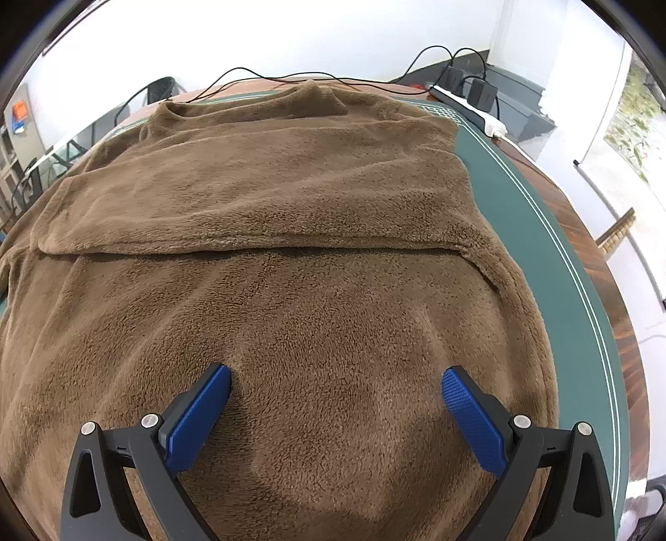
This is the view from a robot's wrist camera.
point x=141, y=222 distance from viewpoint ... 124mm
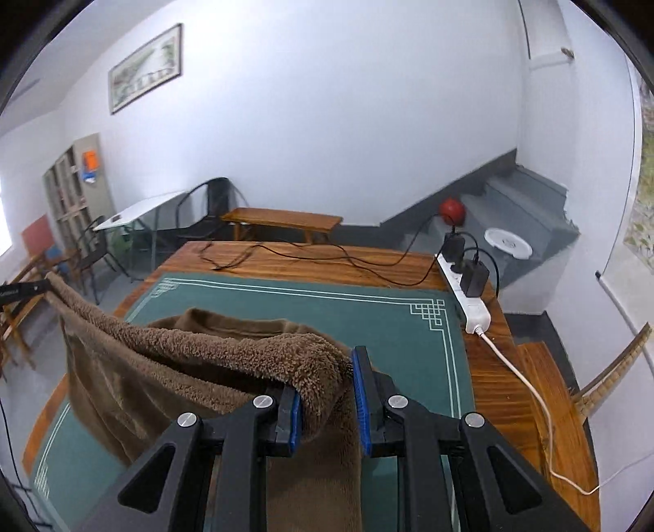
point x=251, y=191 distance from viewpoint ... 1946mm
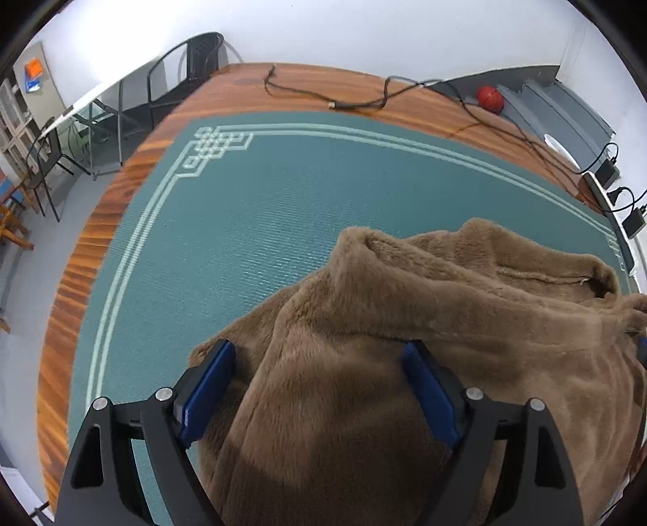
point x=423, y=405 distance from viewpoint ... 83mm
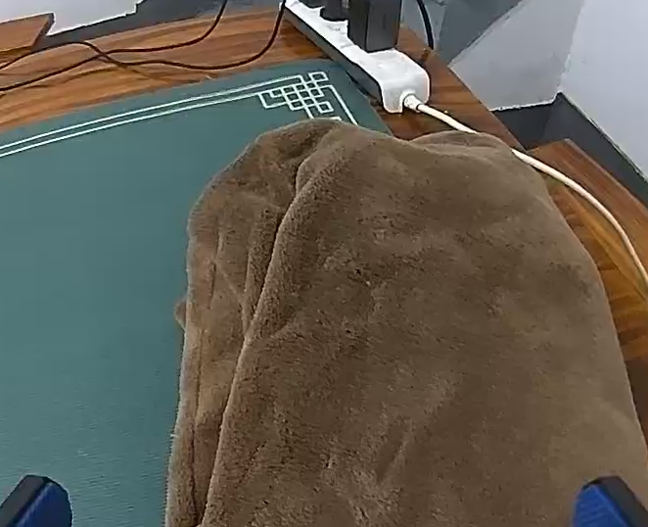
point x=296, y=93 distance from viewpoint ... 581mm
